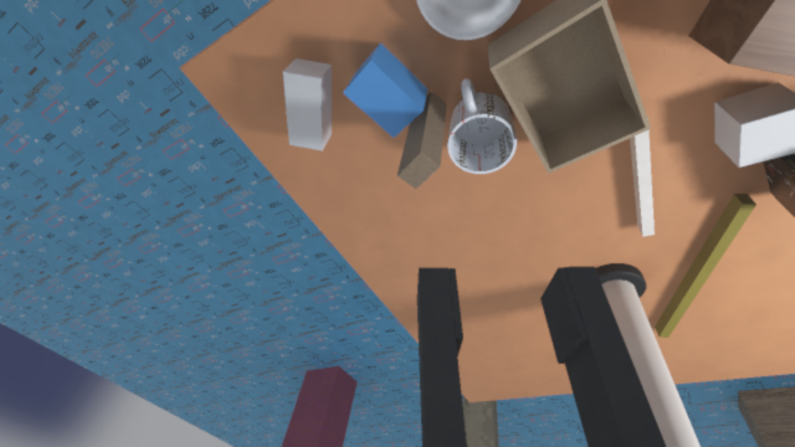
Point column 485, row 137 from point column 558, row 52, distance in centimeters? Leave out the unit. 12.1
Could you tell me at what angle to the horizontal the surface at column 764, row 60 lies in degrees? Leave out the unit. 0
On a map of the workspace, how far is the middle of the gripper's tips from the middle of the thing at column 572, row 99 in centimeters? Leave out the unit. 11.0
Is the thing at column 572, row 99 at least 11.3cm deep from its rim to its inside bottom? No
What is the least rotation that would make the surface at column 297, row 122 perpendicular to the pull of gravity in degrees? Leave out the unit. 0
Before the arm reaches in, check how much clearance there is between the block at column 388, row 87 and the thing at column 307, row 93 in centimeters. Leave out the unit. 2.8
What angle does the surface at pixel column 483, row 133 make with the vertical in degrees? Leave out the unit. 90
